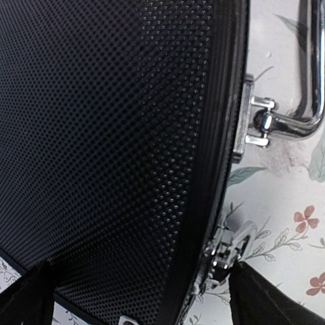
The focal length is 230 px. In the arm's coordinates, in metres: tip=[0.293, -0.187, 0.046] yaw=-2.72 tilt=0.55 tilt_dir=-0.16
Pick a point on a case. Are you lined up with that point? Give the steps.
Case: pixel (96, 135)
Going straight down, the gripper lands at: (141, 276)
Gap right in the picture ~ -0.006 m
Gap up in the picture ~ 0.062 m
Picture right, in the arm's axes = (cos(yaw), sin(yaw)) = (cos(-2.72), sin(-2.72)) = (-0.912, -0.409)
Picture up, in the arm's axes = (-sin(yaw), cos(yaw)) = (0.409, -0.912)
Move = gap right * picture right + gap up * picture up = -0.006 * (-0.912, -0.409) + 0.062 * (0.409, -0.912) = (0.031, -0.054) m
New position = tip + move = (0.293, -0.187) + (0.031, -0.054) = (0.324, -0.241) m
Distance to move = sqrt(0.031**2 + (-0.054)**2) = 0.062 m
Lined up (within 0.02 m)? 0.062 >= 0.02, so no
